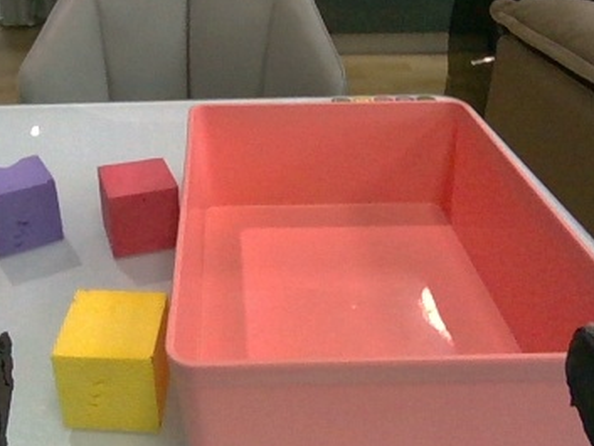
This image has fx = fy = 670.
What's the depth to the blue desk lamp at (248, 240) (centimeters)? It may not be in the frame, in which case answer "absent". absent
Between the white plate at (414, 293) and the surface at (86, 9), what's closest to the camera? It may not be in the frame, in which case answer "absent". absent
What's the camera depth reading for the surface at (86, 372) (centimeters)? Somewhere near 38 cm.
